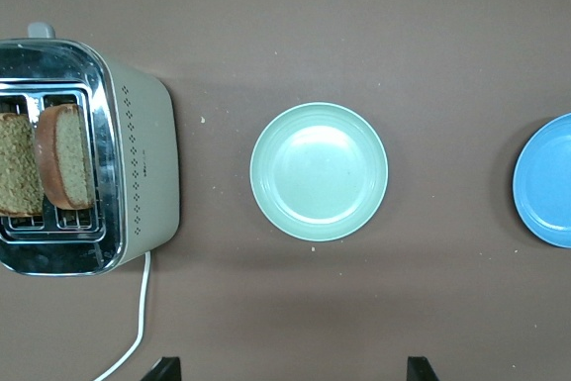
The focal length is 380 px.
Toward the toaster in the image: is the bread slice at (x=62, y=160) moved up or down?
Up.
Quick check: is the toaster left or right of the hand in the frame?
Left.
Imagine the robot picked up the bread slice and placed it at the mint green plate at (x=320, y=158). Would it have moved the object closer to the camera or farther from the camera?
Farther.
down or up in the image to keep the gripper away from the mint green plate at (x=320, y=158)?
Down.
